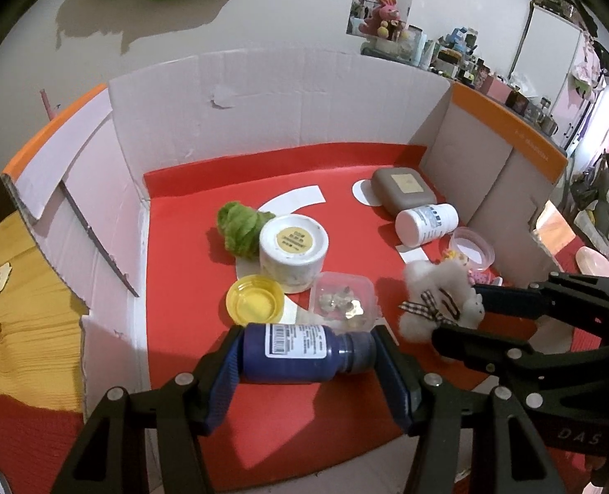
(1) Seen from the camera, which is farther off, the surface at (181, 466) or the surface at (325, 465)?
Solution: The surface at (325, 465)
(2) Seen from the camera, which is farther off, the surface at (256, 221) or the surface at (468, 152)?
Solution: The surface at (468, 152)
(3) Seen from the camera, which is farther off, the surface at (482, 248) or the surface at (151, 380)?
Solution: The surface at (482, 248)
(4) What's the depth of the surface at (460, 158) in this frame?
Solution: 0.192 m
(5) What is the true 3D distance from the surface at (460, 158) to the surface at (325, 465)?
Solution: 0.251 m
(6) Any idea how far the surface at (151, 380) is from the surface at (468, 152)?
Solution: 0.285 m
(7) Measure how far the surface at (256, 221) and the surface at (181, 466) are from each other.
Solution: 0.117 m
